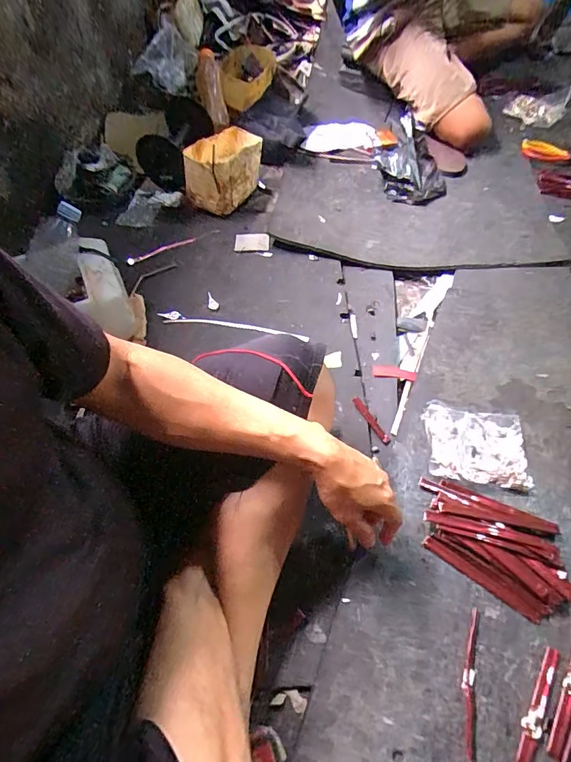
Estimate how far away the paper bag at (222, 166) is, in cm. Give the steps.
Opposite edges: (225, 129), (224, 216)
Real size: about 19.2 cm
Apparent size = sqrt((225 - 224)^2 + (216 - 129)^2) = 87 px
Focal length: about 430 px
Depth = focal length * real size / apparent size = 430 * 19.2 / 87 = 94.9 cm
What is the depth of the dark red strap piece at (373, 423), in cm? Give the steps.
Opposite edges: (353, 397), (387, 445)
Real size: about 8.9 cm
Apparent size = sqrt((387 - 353)^2 + (445 - 397)^2) = 59 px
Depth = focal length * real size / apparent size = 430 * 8.9 / 59 = 64.9 cm
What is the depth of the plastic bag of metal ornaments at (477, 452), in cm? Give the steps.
Opposite edges: (428, 403), (532, 488)
Real size: about 19.3 cm
Apparent size = sqrt((532 - 428)^2 + (488 - 403)^2) = 134 px
Depth = focal length * real size / apparent size = 430 * 19.3 / 134 = 61.9 cm
